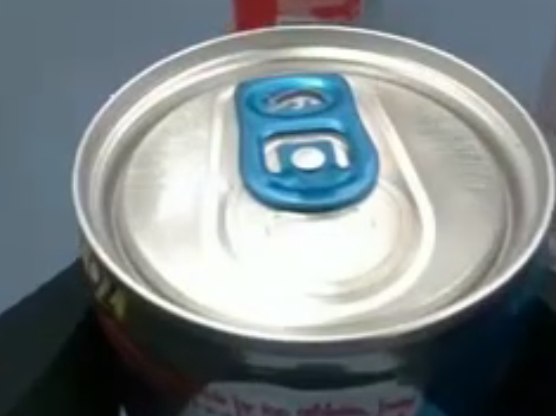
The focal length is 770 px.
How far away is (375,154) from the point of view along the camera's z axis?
0.281ft

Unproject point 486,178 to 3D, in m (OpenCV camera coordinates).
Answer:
(0.023, -0.003, 0.086)

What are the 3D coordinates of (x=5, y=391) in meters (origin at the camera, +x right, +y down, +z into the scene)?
(-0.023, 0.016, 0.066)

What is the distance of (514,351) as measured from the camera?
0.086 metres

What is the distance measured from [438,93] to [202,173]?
0.032 meters

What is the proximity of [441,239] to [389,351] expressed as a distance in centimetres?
1.4

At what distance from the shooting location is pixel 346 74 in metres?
0.099

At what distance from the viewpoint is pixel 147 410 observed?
0.086 metres

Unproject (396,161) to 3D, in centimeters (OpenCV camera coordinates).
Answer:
(1.3, -0.5, 8.8)

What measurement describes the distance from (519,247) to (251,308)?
28 mm

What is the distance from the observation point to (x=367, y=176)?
0.273 ft

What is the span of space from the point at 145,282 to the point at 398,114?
0.038 metres

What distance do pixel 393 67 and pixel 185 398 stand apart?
4.9 cm

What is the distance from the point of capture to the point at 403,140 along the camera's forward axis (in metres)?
0.090

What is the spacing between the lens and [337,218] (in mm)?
81

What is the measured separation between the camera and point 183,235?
3.15 inches

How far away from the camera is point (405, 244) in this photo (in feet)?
0.261
